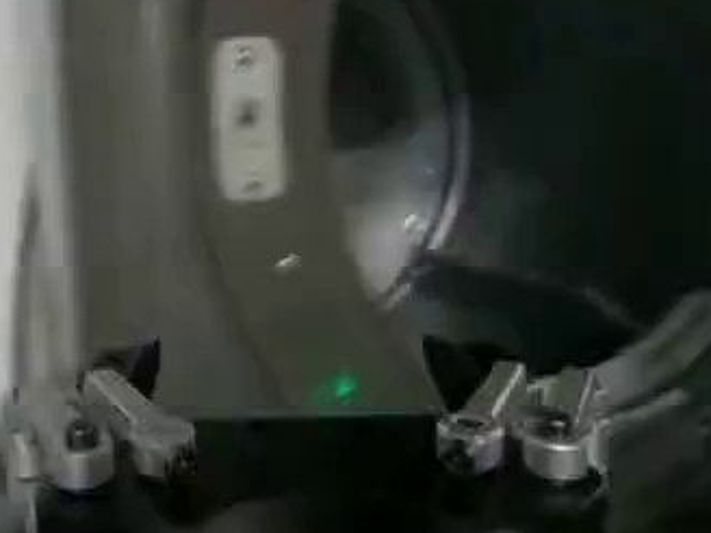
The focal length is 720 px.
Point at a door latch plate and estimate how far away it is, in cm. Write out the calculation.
Location: (250, 118)
Edge pixels: (244, 38), (251, 200)
Apparent size = sqrt((251 - 244)^2 + (200 - 38)^2) = 162 px
Actual size ≈ 8.3 cm
Depth = focal length * actual size / apparent size = 720 * 8.3 / 162 = 36.9 cm
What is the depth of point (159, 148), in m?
0.362
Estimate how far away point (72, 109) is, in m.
0.356
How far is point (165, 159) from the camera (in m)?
0.363
